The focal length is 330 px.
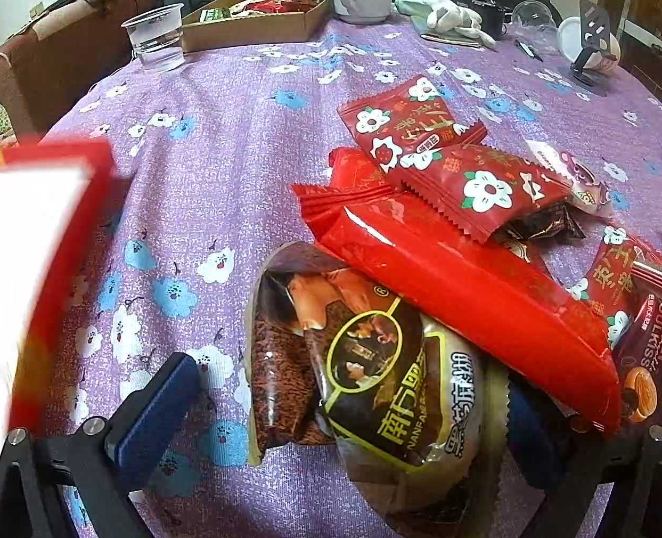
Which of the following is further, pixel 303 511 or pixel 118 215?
pixel 118 215

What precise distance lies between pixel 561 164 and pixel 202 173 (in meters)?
0.197

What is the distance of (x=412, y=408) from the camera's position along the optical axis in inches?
2.67

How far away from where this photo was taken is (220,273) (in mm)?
134

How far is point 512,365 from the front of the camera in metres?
0.073

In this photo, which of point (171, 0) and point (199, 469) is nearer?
point (199, 469)

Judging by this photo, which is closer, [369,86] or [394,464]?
[394,464]

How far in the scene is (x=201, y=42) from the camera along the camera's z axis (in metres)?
0.314

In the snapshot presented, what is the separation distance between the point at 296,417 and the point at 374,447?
0.060ft

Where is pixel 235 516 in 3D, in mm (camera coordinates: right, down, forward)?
(-31, 81, 81)

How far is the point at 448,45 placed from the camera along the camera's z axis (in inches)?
12.33

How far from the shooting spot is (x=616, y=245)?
11.9 centimetres

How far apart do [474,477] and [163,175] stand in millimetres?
206

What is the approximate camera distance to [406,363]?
7.3 centimetres

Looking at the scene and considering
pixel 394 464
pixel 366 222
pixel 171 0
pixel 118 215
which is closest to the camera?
pixel 394 464

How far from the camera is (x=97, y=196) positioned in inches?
6.07

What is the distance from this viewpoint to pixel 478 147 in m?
0.118

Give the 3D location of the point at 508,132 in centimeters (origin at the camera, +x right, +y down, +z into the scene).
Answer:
(12.6, -9.6, 19.5)

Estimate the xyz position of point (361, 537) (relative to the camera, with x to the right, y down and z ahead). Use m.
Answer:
(0.009, 0.085, 0.078)

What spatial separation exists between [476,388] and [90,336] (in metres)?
0.148

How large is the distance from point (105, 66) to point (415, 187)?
4.997ft

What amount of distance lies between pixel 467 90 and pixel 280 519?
29.5cm

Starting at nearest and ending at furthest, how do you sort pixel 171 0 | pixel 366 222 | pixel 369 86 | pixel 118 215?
pixel 366 222 < pixel 118 215 < pixel 369 86 < pixel 171 0
